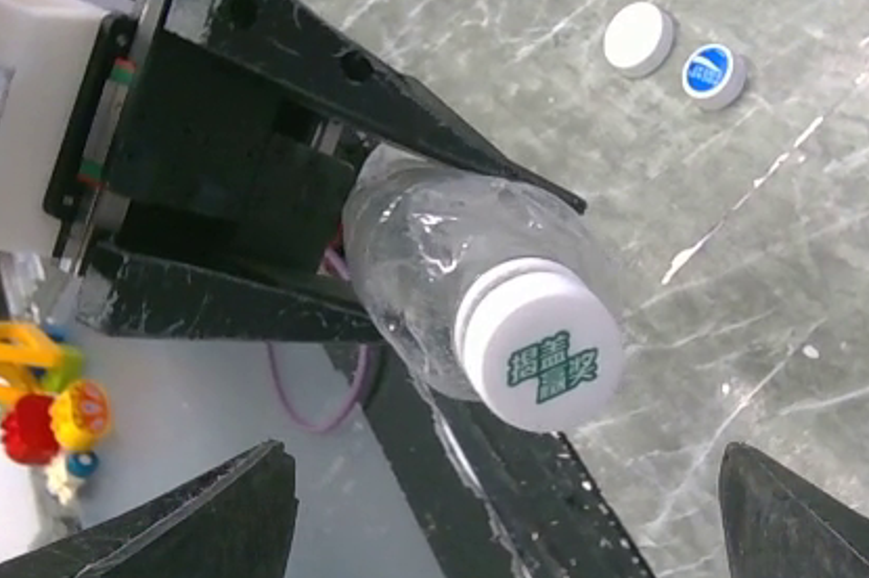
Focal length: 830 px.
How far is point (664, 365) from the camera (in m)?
0.436
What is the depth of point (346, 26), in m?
0.661
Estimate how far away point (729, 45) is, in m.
0.440
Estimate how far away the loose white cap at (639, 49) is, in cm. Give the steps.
Actual size ~ 4.3 cm
Edges: (639, 3), (639, 76)
Size in pixels = 76 - 3 = 73 px
Depth = focal length * actual size / size in pixels = 830 * 4.3 / 73 = 48.9 cm
